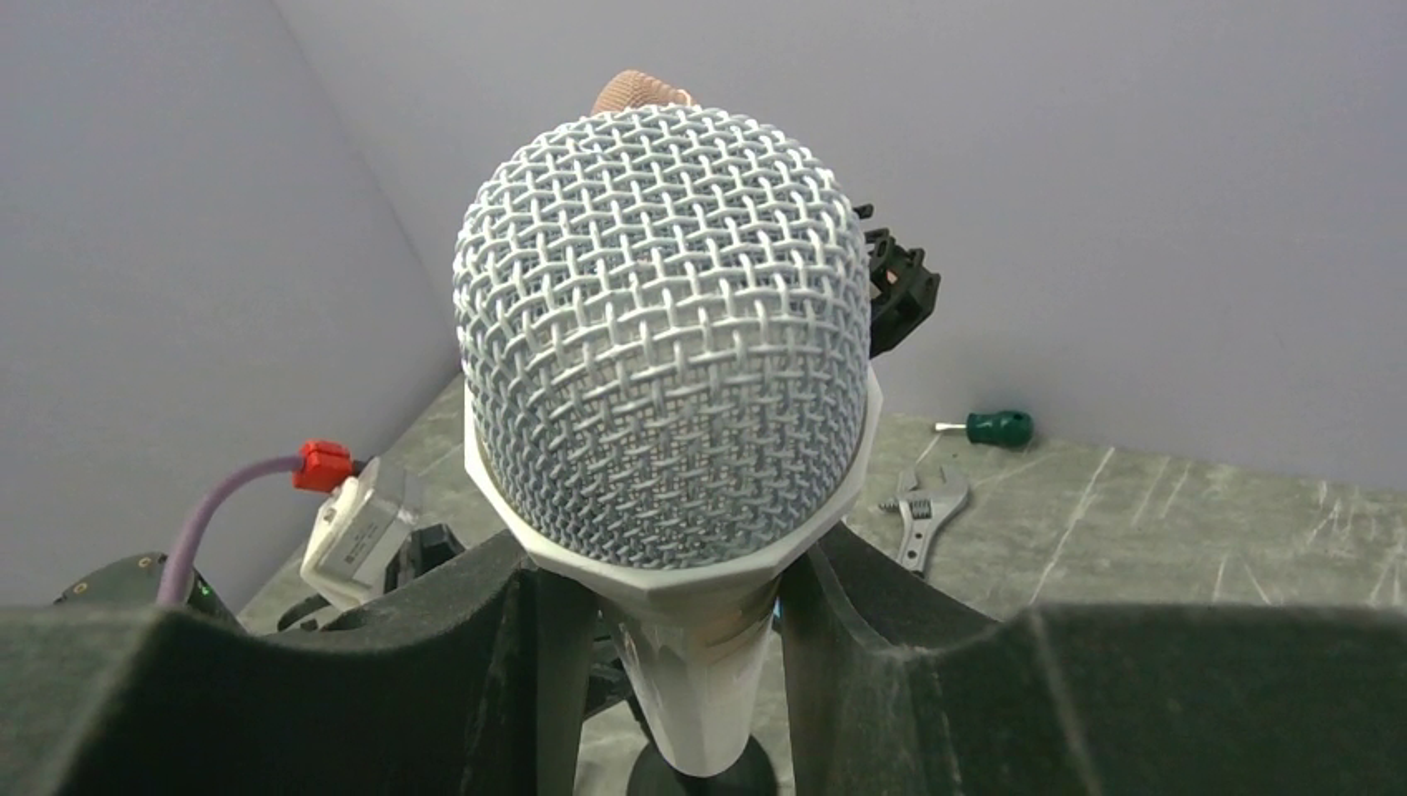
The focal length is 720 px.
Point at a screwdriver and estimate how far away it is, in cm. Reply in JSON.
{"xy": [1004, 430], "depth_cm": 68.6}
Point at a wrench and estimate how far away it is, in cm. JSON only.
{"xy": [925, 506], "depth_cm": 65.7}
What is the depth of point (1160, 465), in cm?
65.3
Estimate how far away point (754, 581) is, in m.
0.084
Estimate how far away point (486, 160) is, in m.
0.769
